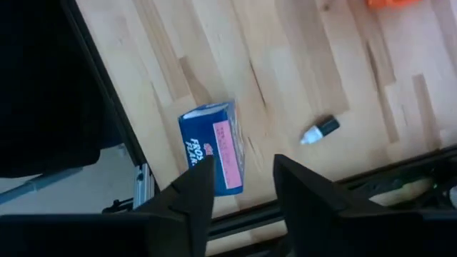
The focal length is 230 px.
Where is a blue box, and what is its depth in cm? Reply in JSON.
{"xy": [215, 145], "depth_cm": 18.1}
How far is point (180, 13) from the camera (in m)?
0.28
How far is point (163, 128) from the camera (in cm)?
31.6
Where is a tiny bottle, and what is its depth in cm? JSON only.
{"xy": [319, 130], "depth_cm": 27.5}
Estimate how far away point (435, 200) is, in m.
0.27
